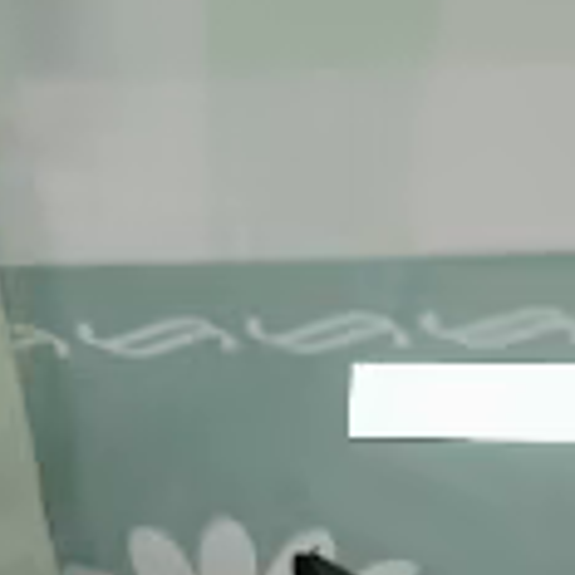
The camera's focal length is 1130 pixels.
Tell me the distance from the camera to the surface at [36, 189]. Answer in inches. Digits only.
Answer: 8.8
Out of the surface at [95, 518] and the surface at [267, 12], which is closer in?
Answer: surface at [267, 12]
From where the camera is, is the surface at [41, 7] the more distant one compared to the surface at [7, 415]? (yes/no)
Answer: No
Give me the range from the camera to the surface at [474, 479]. Answer in inches. Digits only.
Answer: 10.6
Work out how far the surface at [567, 135] is from the camera's viewpoint. Answer in inches. Digits only.
Answer: 8.9
